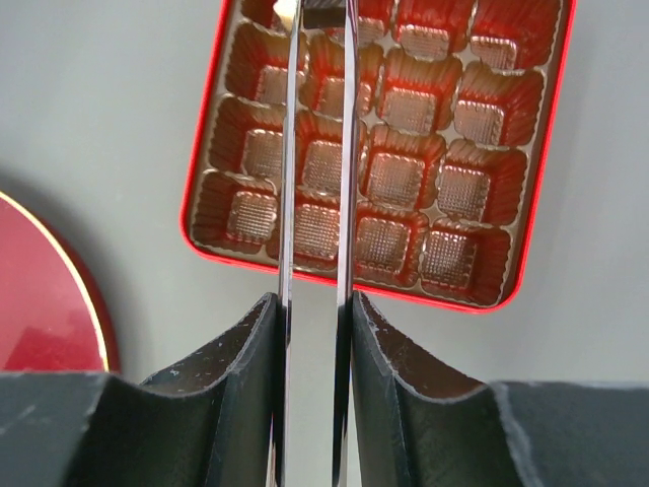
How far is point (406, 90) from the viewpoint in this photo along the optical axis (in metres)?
0.26

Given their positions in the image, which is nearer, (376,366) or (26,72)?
(376,366)

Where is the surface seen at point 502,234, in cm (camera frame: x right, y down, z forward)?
(9.6, -0.6, 21.3)

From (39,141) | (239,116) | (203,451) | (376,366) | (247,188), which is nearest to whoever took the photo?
(203,451)

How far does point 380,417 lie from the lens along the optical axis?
0.07 meters

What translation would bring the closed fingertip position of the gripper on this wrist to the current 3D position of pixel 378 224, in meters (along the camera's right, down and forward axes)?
(0.039, -0.034, 0.107)

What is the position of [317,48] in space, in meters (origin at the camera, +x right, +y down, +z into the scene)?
(-0.004, -0.114, 0.227)

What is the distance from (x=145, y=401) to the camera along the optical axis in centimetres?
3.9

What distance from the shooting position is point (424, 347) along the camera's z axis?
0.26 metres

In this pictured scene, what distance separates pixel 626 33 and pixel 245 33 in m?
0.24

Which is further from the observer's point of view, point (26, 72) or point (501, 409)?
point (26, 72)

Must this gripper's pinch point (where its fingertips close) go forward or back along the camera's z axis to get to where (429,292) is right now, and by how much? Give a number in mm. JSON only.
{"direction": "forward", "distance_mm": 65}

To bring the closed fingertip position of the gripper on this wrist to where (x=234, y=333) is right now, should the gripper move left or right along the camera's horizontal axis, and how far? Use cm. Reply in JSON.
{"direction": "left", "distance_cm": 1.9}

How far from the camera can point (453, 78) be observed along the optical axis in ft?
0.73

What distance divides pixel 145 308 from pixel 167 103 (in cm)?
14.4

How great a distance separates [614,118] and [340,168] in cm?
17.7

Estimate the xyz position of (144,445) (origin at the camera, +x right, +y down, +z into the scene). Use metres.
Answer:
(-0.018, 0.020, 0.040)

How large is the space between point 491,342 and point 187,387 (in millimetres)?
234

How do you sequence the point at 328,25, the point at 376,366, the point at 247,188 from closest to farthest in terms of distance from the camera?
1. the point at 376,366
2. the point at 328,25
3. the point at 247,188

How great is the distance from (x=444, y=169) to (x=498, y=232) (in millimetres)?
60

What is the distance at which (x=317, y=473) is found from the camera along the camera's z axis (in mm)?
264

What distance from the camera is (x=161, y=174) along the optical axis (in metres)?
0.28

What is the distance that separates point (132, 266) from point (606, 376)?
322 millimetres

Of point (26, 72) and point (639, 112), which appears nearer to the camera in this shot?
point (639, 112)

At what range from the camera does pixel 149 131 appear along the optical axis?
27.7 cm

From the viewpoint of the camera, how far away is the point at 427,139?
22.2cm

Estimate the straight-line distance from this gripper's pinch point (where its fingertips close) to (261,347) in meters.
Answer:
0.06
